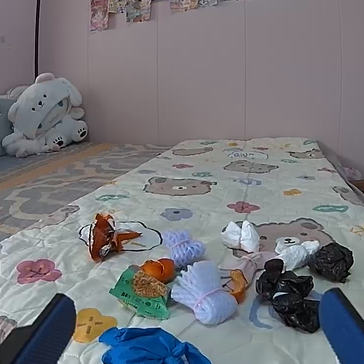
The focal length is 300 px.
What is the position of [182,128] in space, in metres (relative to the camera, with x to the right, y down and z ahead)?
(0.000, -0.366, 2.035)

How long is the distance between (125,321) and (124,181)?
0.750 m

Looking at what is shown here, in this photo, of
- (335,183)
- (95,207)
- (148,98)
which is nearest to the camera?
(95,207)

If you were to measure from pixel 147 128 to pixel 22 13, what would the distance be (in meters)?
1.574

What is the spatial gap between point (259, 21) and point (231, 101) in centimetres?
56.6

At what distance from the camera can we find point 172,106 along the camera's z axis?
2018 millimetres

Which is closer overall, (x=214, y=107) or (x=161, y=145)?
(x=214, y=107)

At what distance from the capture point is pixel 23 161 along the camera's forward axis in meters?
1.726

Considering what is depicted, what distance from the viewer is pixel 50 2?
2.140m

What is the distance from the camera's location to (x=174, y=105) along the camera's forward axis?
2.015 meters

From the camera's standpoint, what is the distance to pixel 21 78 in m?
2.214

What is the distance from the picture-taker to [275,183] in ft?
3.298

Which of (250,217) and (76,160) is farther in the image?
(76,160)

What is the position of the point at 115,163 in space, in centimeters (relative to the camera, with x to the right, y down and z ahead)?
(-34.5, -9.8, 154.2)

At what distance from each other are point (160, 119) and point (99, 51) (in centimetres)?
74.7

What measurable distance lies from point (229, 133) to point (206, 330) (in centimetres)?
170.1

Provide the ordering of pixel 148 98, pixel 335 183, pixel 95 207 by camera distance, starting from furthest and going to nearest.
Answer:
pixel 148 98, pixel 335 183, pixel 95 207

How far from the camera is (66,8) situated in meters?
2.108

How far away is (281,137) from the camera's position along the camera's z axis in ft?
5.957

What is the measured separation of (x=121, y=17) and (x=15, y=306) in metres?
2.133

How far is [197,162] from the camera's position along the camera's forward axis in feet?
4.568

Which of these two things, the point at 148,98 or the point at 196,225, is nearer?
the point at 196,225

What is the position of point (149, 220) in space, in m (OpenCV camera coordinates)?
(-0.076, 0.088, 0.691)
